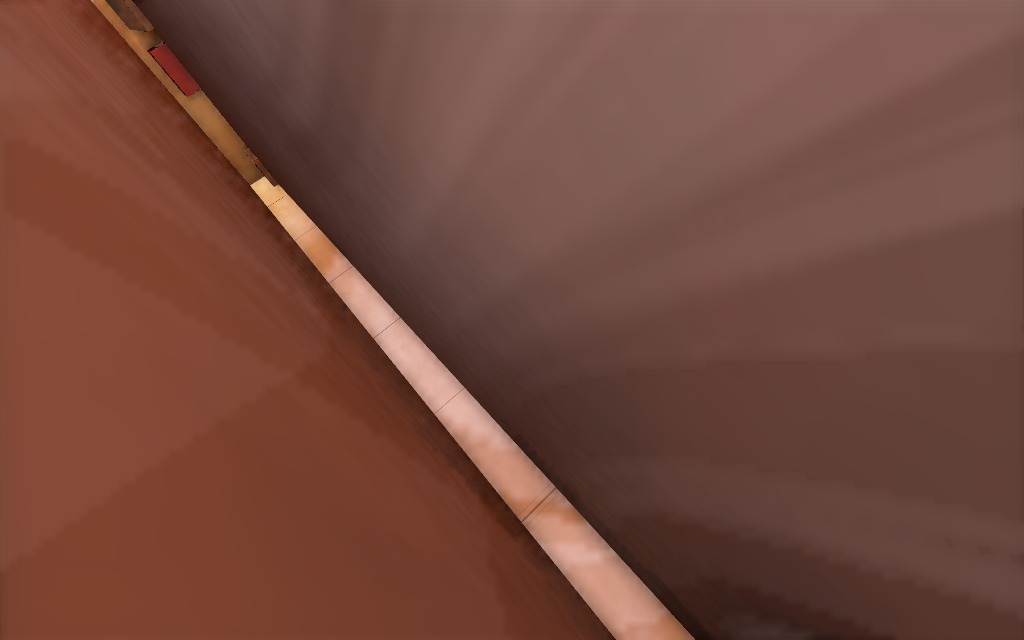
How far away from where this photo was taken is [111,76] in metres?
0.442

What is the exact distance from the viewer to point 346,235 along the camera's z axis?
3.776 feet

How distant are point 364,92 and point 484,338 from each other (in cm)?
31.1

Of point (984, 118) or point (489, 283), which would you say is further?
point (489, 283)

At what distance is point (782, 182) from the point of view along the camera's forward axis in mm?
98

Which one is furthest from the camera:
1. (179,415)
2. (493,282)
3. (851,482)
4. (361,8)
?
(493,282)

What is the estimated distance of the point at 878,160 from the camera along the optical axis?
8.1 centimetres

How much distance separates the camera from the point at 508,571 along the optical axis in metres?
0.330

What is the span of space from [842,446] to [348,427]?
0.668 feet

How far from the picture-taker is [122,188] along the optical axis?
0.586ft

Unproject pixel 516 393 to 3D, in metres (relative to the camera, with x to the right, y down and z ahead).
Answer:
(0.006, 0.106, 0.629)

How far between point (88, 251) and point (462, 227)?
216 millimetres

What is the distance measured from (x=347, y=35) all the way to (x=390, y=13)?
0.233ft

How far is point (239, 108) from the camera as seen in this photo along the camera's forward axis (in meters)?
1.157

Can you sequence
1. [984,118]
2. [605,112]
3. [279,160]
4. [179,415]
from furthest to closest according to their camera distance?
[279,160], [605,112], [179,415], [984,118]

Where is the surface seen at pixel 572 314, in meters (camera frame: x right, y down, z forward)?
(0.035, -0.003, 0.253)

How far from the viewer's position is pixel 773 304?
0.409 ft

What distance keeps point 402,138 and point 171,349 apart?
214 millimetres

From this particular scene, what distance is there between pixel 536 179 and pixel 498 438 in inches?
48.42

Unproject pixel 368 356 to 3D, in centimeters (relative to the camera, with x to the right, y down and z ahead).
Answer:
(-23.5, 6.0, 71.7)

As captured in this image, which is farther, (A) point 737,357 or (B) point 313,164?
(B) point 313,164

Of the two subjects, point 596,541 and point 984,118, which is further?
point 596,541

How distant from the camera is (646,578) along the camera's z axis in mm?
913
